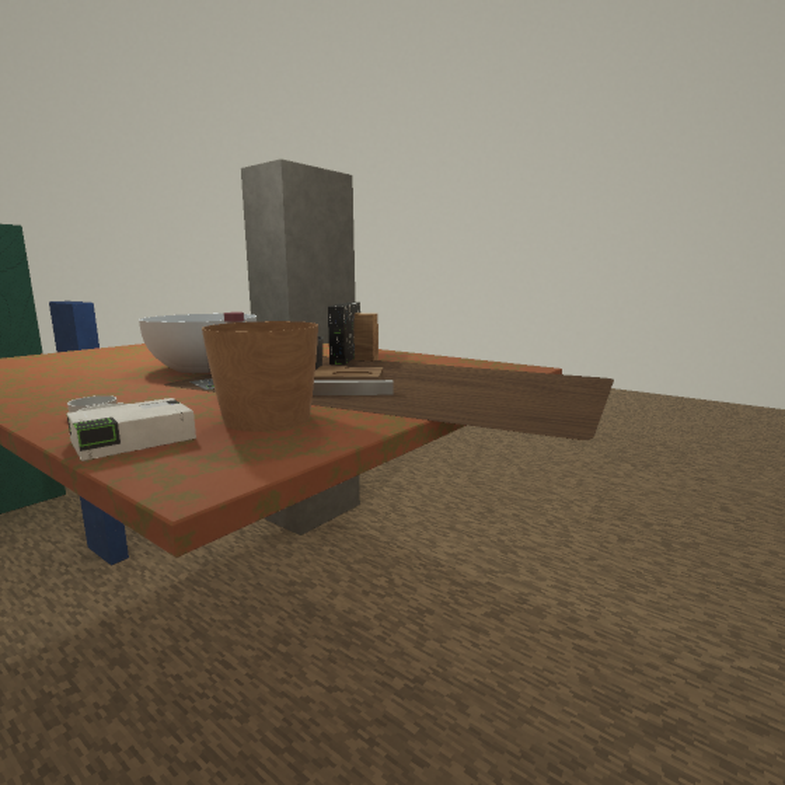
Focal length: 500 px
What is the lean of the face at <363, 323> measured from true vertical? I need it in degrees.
0 deg
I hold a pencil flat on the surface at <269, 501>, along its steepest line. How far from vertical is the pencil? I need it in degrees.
0 deg
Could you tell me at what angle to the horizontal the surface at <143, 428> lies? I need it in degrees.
90 deg
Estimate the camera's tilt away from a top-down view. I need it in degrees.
77 deg
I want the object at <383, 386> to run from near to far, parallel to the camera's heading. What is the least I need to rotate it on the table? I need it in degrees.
89 deg
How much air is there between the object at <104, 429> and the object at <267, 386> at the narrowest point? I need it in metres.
0.039 metres
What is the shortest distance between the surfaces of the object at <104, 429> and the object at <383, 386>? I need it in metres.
0.184 metres
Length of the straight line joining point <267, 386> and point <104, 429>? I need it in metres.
0.168 metres
